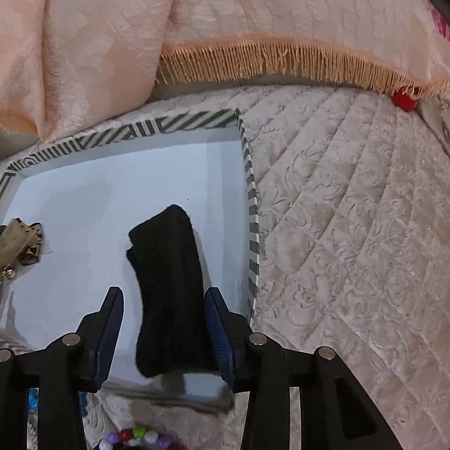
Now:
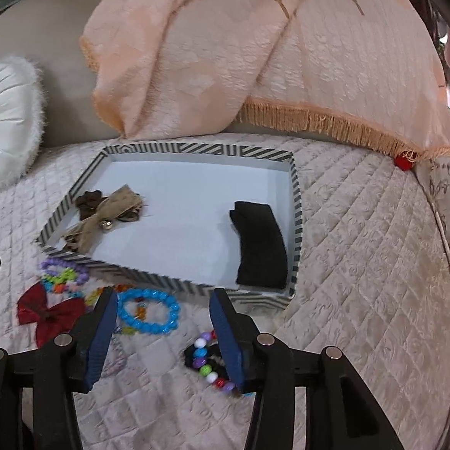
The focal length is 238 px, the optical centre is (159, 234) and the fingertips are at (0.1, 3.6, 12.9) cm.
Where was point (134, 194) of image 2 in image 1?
[28, 227]
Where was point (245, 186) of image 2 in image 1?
[174, 177]
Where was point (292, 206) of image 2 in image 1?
[246, 204]
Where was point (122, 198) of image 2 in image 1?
[12, 238]
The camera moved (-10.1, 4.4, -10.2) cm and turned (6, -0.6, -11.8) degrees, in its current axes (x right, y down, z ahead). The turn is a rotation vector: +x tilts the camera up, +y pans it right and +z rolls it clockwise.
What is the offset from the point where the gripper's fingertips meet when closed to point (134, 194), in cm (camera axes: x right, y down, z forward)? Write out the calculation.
Same point in image 1: (28, 227)
Lens distortion: too large to triangulate
Depth by eye: about 32.1 cm
Right of the camera = (x - centre x) * depth / focal length = (134 - 159) * 32.1 / 238 = -3.4 cm
Down from the camera = (y - centre y) * depth / focal length = (194 - 234) * 32.1 / 238 = -5.4 cm
Offset = (right, down, depth) - fingertips = (-3.4, -5.4, 32.1) - (0.1, 3.6, 12.9) = (-3.5, -9.0, 19.2) cm
Between the fingers? no
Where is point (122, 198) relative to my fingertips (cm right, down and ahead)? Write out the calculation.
Same point in image 1: (12, 238)
Lens distortion: too large to triangulate
Depth by eye: about 31.9 cm
Right of the camera: about -5.1 cm
Down from the camera: about -4.9 cm
Offset = (right, down, depth) - fingertips = (-5.1, -4.9, 31.9) - (0.1, 3.6, 12.9) = (-5.2, -8.5, 19.0) cm
Between the fingers? no
